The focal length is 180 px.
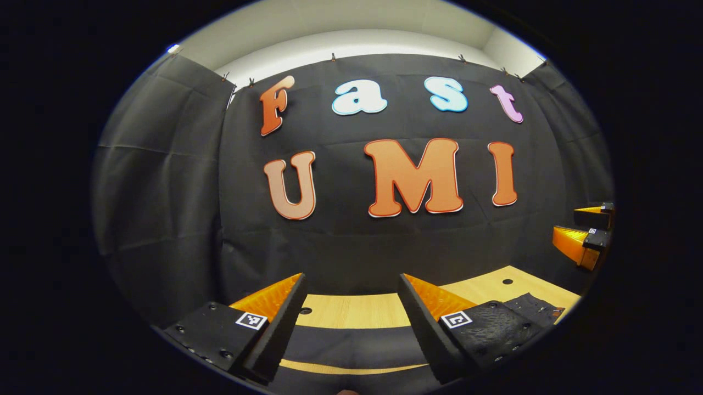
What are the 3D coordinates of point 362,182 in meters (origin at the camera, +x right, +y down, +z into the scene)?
(0.038, -0.072, 0.565)

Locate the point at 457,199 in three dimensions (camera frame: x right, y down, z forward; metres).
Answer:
(0.367, -0.010, 0.526)

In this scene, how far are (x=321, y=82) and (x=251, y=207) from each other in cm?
66.9

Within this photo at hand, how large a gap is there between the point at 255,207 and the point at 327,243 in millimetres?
358

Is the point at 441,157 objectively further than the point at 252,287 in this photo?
No

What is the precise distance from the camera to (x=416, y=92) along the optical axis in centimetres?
50.5

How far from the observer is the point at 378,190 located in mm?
551

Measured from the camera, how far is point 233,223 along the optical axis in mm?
680

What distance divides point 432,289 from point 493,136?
2.450ft

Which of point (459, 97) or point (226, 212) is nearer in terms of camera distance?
point (459, 97)

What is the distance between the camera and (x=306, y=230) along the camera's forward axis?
1.956 ft

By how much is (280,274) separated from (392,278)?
47.5 cm

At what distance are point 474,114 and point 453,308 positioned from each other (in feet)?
2.508

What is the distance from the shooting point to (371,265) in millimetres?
585

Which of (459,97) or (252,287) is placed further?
(252,287)

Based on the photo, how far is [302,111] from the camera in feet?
1.896

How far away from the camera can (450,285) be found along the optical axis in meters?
0.566

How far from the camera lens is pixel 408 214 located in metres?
0.550

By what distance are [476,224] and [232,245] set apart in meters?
1.080

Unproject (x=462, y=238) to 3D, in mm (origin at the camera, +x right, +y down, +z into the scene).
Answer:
(415, 155, 550)

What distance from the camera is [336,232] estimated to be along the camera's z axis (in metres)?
0.582
